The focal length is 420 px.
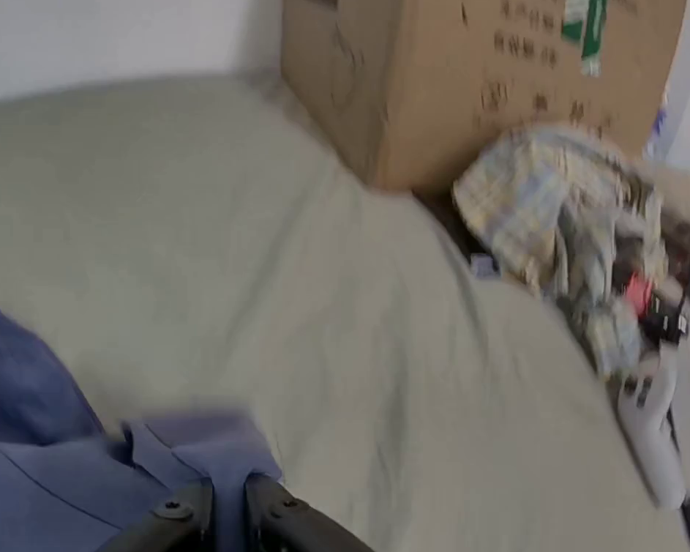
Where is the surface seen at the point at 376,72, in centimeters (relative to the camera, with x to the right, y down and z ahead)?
(5.2, -26.1, 50.5)

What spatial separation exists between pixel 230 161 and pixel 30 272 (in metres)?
0.32

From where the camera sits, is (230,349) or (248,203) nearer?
(230,349)

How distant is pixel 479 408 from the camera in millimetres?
304

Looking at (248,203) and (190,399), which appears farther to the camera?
(248,203)

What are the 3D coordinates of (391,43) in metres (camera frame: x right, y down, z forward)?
(0.069, -0.275, 0.455)

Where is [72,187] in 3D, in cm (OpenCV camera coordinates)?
(-37.0, -13.2, 48.2)

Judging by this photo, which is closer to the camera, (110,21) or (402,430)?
(402,430)

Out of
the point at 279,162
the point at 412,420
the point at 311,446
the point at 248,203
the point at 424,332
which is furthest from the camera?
the point at 279,162

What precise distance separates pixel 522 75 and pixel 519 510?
0.46 meters

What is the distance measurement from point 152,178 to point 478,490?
513 millimetres

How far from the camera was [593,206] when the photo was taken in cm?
40.8

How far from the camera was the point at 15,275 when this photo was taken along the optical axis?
1.106ft

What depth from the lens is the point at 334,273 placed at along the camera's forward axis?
1.301ft

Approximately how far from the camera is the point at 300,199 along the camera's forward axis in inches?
19.51

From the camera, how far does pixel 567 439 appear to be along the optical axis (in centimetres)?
29.0

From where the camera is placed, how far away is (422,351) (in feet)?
1.11

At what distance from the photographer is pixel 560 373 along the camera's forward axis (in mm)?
340

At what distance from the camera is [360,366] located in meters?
0.32

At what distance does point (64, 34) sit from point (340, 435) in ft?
3.32

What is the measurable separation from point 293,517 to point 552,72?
57.3cm

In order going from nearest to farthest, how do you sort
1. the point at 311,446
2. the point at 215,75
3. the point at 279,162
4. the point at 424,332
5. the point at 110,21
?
the point at 311,446, the point at 424,332, the point at 279,162, the point at 110,21, the point at 215,75

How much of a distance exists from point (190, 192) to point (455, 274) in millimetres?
325
